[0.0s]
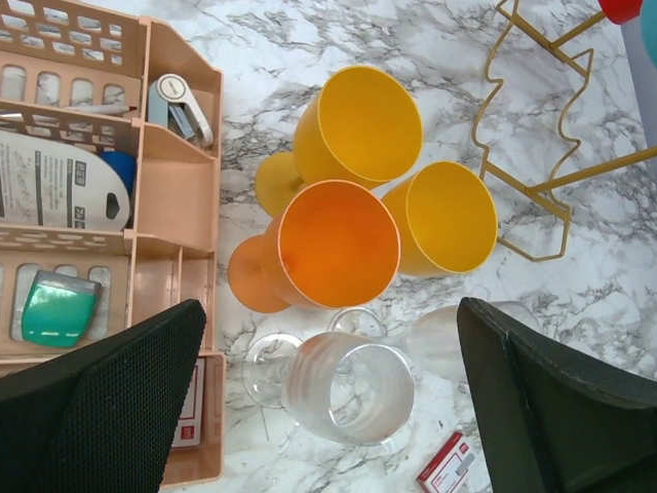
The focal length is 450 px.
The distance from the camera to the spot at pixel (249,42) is 46 cm.
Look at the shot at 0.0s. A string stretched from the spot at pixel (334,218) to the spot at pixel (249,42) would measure 25 cm.
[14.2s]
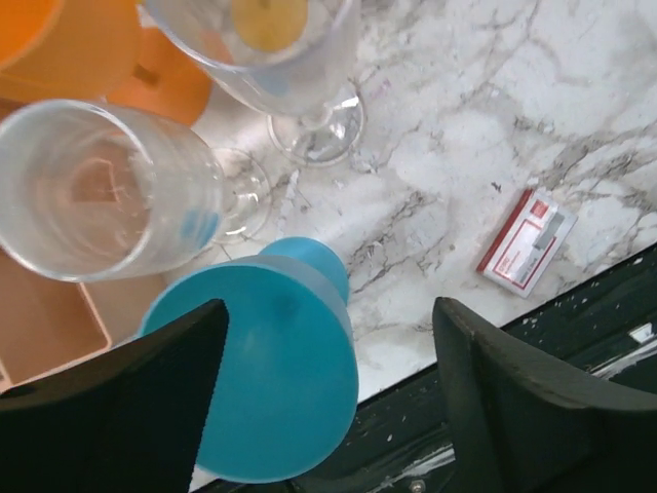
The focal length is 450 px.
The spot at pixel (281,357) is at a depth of 20 cm.
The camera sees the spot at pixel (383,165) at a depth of 31 cm.
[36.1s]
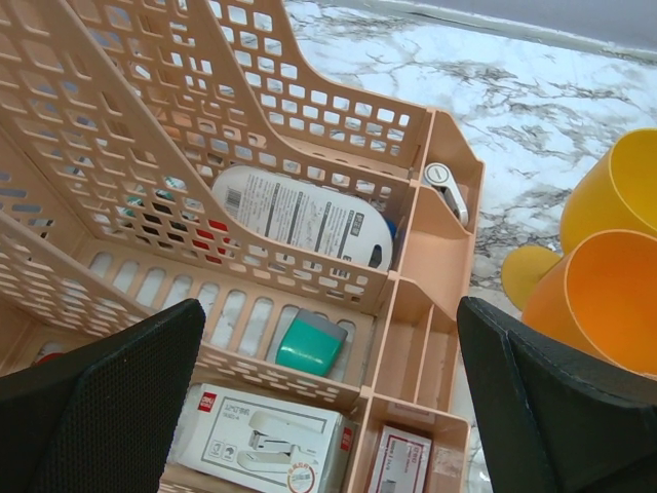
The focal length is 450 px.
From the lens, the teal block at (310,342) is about 34 cm away.
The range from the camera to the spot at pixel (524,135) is 49 cm.
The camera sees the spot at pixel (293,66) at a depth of 38 cm.
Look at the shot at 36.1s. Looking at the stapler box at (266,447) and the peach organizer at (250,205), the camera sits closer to the stapler box.
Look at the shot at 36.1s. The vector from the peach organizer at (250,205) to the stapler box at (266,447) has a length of 19 cm.
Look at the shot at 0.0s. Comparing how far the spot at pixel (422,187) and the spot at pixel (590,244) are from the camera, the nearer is the spot at pixel (422,187).
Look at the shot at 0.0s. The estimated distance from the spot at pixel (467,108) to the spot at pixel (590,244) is 28 cm.
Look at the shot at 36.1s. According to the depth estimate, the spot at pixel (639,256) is 25 cm from the camera.
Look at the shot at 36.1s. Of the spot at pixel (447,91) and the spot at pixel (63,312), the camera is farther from the spot at pixel (447,91).
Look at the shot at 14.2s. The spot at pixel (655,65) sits 30 cm from the camera.
